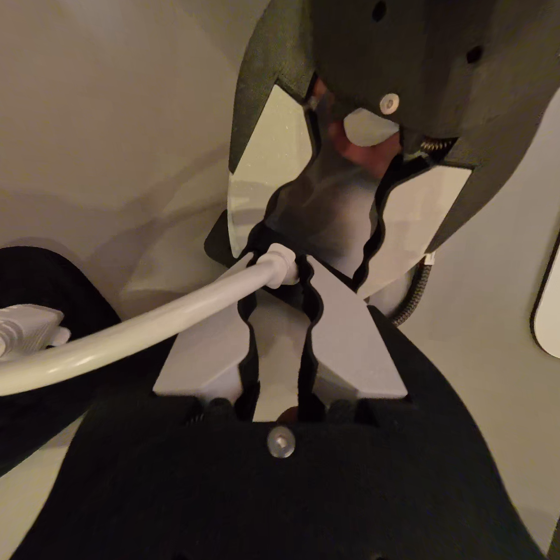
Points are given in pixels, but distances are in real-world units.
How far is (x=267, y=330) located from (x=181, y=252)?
89mm

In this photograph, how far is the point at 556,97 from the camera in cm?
19.2

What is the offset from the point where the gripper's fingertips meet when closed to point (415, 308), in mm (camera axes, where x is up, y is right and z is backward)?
(-37, 106, -32)

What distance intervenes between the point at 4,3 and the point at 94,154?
0.117 meters

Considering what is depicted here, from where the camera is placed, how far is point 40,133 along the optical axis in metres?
0.170

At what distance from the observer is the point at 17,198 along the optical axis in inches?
6.70

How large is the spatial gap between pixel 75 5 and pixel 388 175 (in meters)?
0.253

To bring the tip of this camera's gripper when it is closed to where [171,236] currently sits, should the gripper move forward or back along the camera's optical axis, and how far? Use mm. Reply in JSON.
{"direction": "forward", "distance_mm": 26}

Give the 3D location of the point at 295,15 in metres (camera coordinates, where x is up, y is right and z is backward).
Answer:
(0.084, 0.005, -0.075)

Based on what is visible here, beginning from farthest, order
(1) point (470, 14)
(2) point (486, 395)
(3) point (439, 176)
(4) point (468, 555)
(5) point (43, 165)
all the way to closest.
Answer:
(2) point (486, 395) > (5) point (43, 165) > (3) point (439, 176) > (1) point (470, 14) > (4) point (468, 555)

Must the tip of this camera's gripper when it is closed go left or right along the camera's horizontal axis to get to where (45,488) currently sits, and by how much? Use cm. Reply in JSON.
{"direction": "left", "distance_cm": 17.8}

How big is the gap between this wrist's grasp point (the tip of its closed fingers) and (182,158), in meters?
0.109

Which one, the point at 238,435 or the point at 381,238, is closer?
the point at 238,435

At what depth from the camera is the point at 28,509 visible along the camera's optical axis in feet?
0.583

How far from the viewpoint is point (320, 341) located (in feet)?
0.256

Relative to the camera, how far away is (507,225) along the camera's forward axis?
193mm

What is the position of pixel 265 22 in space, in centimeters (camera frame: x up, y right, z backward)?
(8.5, -0.5, -7.7)

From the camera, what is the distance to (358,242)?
0.187 metres

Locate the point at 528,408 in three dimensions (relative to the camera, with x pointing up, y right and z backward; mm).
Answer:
(-109, 211, -199)

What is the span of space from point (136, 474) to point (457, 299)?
0.750 feet

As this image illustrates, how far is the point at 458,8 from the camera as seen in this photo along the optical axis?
0.213 feet

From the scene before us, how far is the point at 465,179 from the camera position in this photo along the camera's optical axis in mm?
92

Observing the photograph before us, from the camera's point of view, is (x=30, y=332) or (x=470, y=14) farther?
(x=30, y=332)

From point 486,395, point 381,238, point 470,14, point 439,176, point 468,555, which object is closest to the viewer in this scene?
point 468,555

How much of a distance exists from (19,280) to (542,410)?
412 mm

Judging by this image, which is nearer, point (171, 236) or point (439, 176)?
point (439, 176)

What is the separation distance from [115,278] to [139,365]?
0.452ft
